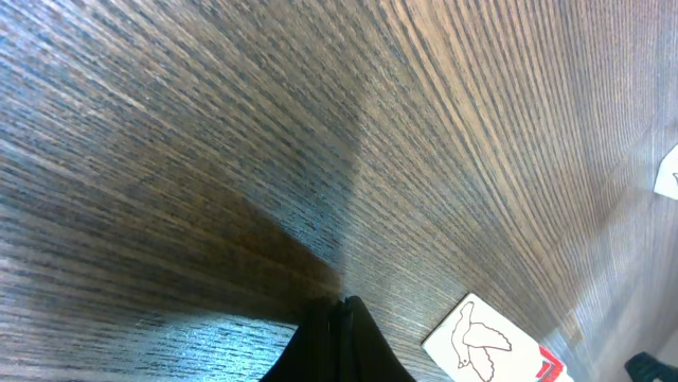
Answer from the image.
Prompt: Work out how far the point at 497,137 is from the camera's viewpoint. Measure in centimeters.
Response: 11.0

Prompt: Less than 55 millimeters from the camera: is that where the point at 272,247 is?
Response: Nope.

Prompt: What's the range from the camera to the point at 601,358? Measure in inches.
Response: 15.0

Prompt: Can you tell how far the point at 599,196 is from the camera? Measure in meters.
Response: 0.180

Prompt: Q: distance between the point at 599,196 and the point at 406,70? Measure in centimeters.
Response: 16.1

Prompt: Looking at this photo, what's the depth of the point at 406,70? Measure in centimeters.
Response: 8.0

